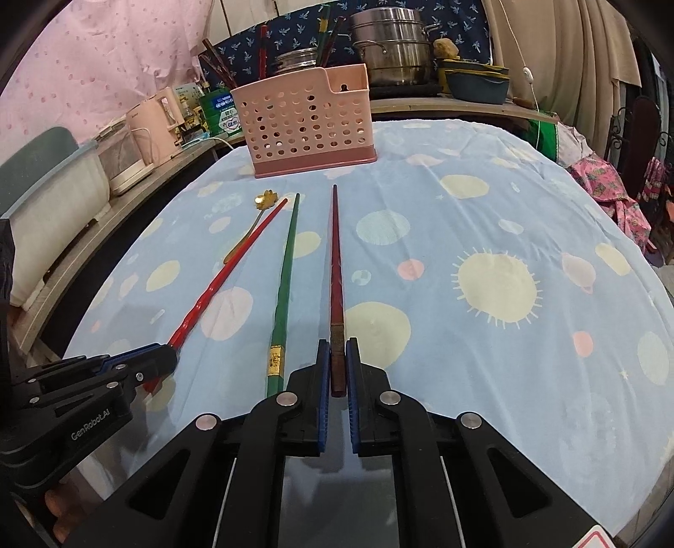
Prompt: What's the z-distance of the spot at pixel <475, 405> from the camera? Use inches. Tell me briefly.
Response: It's 4.2 in away.

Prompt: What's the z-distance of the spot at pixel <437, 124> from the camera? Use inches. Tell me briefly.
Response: It's 18.1 in away.

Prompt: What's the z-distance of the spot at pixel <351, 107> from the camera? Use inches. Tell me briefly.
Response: It's 11.0 in away.

